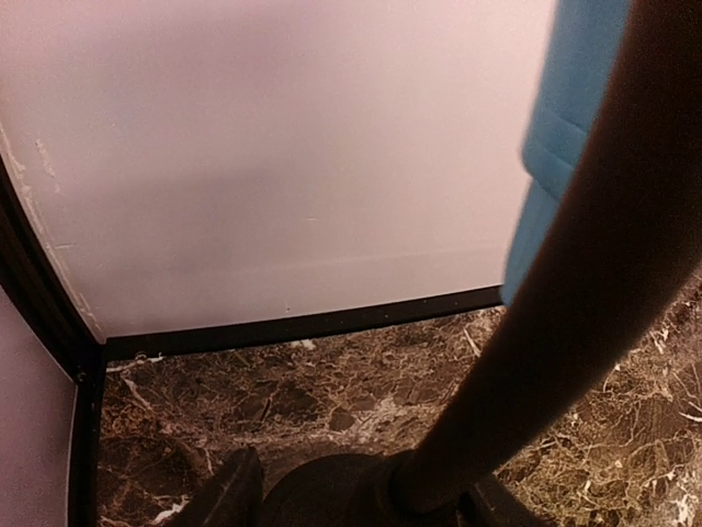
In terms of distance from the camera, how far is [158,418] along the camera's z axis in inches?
8.47

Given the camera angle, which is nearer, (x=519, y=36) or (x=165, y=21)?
(x=165, y=21)

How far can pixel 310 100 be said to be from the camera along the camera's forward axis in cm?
19.0

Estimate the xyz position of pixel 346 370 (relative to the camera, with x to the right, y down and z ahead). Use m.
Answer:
(0.003, 0.074, 0.257)

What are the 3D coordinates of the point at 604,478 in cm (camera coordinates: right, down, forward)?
(18.7, 15.2, 19.2)

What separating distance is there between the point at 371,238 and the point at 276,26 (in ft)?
0.52

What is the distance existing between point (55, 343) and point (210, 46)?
0.24 metres

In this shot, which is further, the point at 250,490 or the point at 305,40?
the point at 305,40

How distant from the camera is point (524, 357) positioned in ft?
0.11

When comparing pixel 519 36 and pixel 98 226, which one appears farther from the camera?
pixel 98 226

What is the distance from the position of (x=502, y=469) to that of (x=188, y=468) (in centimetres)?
19.9

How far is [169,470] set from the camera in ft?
0.63

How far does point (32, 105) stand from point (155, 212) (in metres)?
0.10

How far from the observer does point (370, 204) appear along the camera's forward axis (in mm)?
248

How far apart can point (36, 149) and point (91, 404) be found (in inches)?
8.04

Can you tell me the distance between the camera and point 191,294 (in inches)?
10.45

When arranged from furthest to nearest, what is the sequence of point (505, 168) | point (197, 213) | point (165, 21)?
point (505, 168), point (197, 213), point (165, 21)

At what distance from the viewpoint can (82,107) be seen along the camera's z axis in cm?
15.5

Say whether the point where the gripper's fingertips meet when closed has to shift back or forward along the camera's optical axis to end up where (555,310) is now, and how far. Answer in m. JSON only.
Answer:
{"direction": "back", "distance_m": 0.061}

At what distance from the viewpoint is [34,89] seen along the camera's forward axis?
0.14 metres

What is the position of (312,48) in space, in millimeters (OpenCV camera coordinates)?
(-15, -110, 170)

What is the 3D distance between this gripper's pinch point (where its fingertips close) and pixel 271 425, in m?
0.15

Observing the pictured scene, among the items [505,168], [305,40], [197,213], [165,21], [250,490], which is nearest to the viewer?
[250,490]

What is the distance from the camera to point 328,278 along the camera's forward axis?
286mm

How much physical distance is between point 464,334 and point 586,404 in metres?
0.12

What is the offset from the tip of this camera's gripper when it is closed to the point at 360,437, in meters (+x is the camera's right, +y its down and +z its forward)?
(0.009, 0.055, 0.129)

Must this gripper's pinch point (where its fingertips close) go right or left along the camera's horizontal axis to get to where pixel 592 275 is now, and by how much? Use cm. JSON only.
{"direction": "right", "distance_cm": 2.1}
